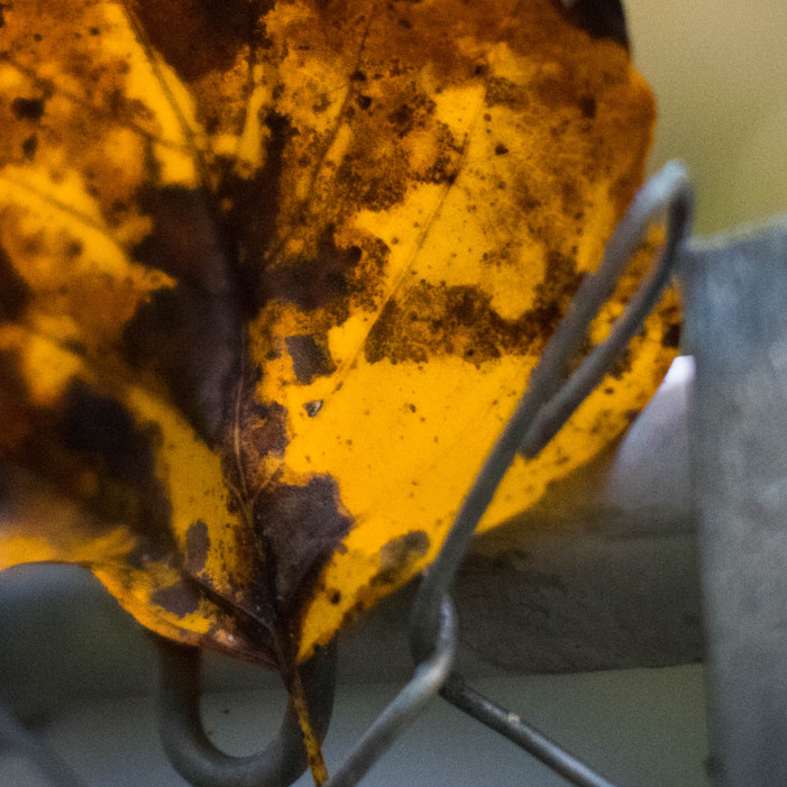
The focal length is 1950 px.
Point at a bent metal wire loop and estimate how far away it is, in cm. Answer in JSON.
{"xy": [219, 761], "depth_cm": 23.4}
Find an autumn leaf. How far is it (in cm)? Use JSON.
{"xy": [221, 218], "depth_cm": 22.5}
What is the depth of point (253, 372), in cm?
22.6
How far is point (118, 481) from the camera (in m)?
0.234
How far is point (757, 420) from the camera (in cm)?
19.6
